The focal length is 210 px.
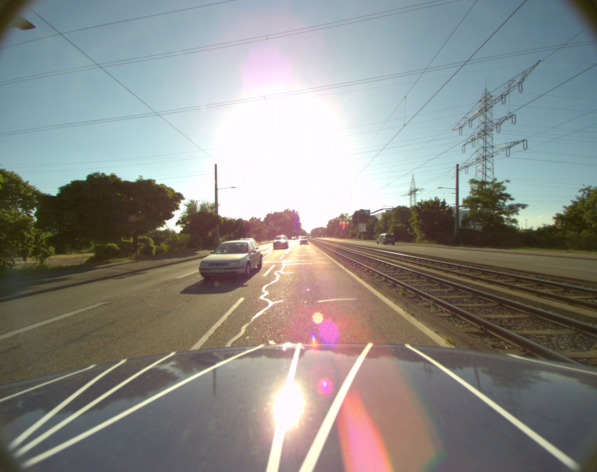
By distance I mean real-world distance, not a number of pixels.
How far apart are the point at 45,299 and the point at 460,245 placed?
3673 cm

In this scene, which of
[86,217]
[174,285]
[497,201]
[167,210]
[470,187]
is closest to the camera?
[174,285]

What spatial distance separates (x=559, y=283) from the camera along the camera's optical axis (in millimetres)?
6794

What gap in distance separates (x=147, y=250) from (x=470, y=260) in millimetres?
47143

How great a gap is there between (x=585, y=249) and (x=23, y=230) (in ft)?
162

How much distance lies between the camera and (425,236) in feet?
123

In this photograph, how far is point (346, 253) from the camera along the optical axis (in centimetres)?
2025

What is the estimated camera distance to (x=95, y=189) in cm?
1153

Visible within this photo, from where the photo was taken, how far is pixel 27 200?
2202 centimetres

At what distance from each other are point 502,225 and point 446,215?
7.12 m

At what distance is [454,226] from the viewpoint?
3415cm

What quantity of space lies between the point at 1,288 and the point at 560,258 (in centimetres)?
2973

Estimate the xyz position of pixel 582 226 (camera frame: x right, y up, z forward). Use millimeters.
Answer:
(24582, 994, 18226)

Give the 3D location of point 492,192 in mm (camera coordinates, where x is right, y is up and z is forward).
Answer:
(25248, 5946, 27420)

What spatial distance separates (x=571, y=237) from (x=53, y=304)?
37468 mm

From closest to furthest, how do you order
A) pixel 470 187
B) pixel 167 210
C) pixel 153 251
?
1. pixel 167 210
2. pixel 470 187
3. pixel 153 251

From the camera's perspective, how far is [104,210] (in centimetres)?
1269

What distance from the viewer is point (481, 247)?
24.4 m

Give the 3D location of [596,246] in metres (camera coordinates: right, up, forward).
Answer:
(23.43, -0.62, 16.56)

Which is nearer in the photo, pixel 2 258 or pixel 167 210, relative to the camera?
pixel 167 210

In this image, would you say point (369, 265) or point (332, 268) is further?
point (369, 265)

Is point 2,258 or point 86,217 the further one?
point 2,258

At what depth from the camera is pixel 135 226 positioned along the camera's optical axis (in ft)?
46.9
